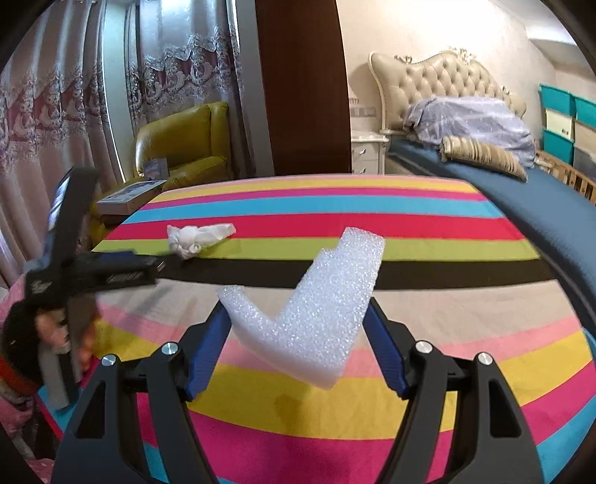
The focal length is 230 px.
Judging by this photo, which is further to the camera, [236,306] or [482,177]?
[482,177]

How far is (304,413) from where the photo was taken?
4.64 inches

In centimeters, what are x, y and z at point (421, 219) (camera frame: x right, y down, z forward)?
(17.5, -3.6, 29.0)

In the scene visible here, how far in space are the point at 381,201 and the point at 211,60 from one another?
1833mm

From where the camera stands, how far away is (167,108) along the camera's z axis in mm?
1468

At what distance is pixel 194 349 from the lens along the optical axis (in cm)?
7.0

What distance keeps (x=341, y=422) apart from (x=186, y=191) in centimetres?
57.3

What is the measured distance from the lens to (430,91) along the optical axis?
4.495ft

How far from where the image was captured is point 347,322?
85 millimetres

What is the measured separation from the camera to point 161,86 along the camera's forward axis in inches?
53.07

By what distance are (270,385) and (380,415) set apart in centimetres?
7.7

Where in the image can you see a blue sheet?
(540, 201)

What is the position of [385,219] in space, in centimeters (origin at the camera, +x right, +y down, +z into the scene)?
(12.0, -3.5, 29.8)

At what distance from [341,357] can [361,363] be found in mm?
85

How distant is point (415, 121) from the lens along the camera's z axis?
128.2 centimetres

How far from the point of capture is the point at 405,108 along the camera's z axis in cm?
147.8

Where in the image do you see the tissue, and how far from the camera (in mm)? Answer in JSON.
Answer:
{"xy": [197, 238], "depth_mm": 258}

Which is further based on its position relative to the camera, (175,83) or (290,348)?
(175,83)

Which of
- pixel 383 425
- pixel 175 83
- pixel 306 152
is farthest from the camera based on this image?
pixel 175 83

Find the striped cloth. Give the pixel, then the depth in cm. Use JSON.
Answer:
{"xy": [372, 409], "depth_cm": 11.3}
